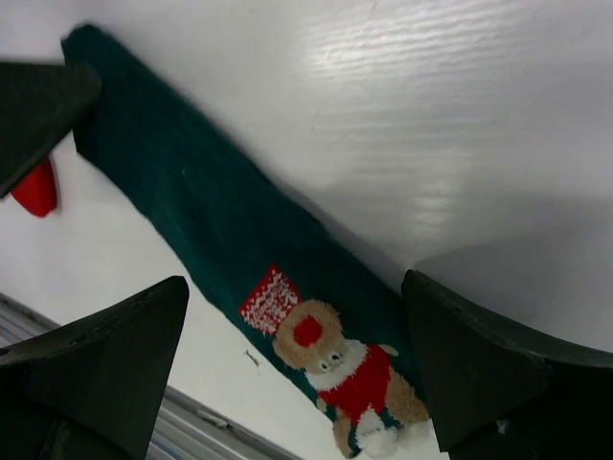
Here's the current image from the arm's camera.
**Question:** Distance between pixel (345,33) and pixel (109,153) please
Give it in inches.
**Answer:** roughly 6.1 in

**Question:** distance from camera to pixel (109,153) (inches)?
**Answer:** About 8.4 in.

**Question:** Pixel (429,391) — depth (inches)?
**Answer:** The camera is 4.8 in from pixel (429,391).

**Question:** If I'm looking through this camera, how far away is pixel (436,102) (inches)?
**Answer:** Pixel (436,102) sits about 4.7 in away.

